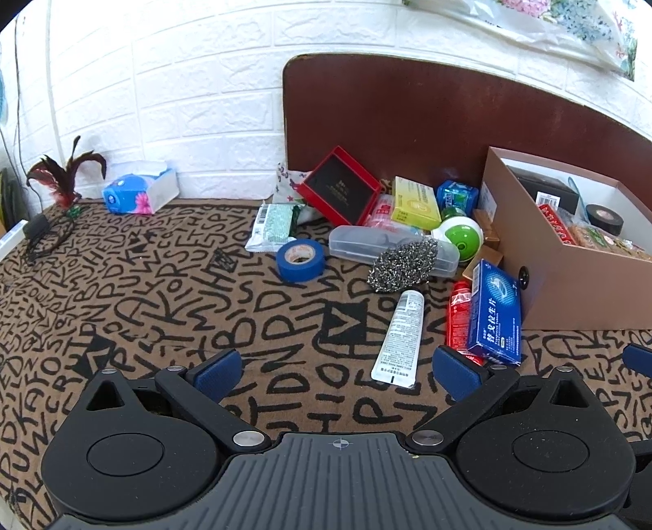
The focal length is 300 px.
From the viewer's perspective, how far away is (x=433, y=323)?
0.980ft

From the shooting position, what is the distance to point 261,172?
20.76 inches

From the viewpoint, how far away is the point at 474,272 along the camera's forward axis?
0.31 meters

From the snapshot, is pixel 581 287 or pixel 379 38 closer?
pixel 581 287

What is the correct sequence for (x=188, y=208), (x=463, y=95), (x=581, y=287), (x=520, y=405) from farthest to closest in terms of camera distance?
(x=188, y=208)
(x=463, y=95)
(x=581, y=287)
(x=520, y=405)

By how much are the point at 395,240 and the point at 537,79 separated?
39.6 cm

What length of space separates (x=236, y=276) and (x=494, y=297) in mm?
291

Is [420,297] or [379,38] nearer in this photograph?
[420,297]

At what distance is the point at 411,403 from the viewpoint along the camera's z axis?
23.3 centimetres

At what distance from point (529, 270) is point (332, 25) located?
443mm

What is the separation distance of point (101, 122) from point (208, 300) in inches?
21.72

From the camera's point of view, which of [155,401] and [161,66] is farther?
[161,66]

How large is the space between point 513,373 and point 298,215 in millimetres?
367

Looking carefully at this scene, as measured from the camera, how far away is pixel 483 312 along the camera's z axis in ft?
0.86

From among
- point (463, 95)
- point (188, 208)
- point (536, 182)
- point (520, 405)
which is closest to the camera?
point (520, 405)

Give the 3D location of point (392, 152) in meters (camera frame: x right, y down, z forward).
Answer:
(0.087, -0.202, 0.461)

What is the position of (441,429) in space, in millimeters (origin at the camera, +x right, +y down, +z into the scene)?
(25, 37, 64)

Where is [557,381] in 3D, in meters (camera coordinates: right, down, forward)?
(0.073, 0.035, 0.078)

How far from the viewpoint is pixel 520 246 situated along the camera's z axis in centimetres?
30.7

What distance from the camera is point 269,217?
39.0 centimetres

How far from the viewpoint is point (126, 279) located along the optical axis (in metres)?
0.34

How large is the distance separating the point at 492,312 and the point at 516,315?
1.49 inches

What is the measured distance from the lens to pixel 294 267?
1.122 ft
